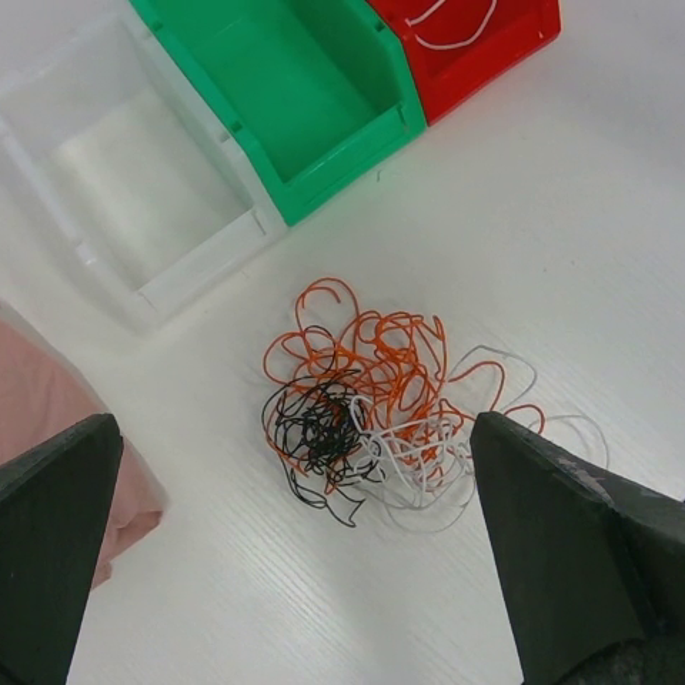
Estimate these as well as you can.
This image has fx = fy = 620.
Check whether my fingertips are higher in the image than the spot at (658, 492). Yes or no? Yes.
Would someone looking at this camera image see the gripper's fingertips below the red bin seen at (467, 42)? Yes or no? Yes.
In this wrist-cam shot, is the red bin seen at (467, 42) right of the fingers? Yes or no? Yes
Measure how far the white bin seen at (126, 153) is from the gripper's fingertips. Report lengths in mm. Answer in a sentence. The distance from the fingertips to the white bin seen at (126, 153) is 380 mm.
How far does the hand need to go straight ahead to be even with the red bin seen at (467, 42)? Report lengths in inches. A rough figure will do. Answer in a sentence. The forward distance from the fingertips along the gripper's pointing direction to the red bin seen at (467, 42) is 15 in.
